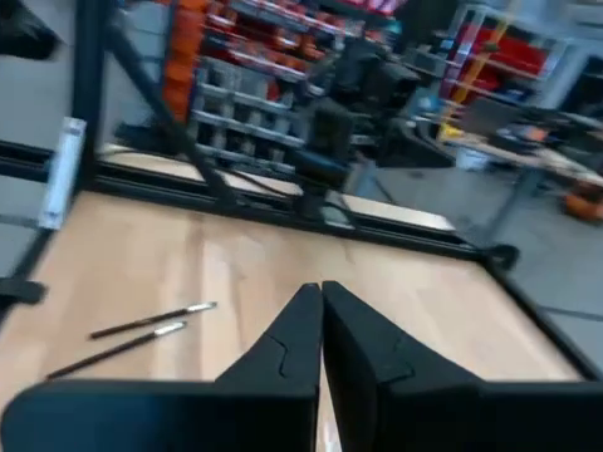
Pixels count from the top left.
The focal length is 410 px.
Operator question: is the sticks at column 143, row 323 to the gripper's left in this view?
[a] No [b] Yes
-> b
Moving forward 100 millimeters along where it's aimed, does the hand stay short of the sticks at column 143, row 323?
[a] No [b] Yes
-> b
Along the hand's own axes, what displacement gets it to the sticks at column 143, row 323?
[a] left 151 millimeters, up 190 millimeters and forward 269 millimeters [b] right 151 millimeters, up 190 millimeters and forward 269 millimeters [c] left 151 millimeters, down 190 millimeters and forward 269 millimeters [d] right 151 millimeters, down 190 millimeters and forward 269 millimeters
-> c
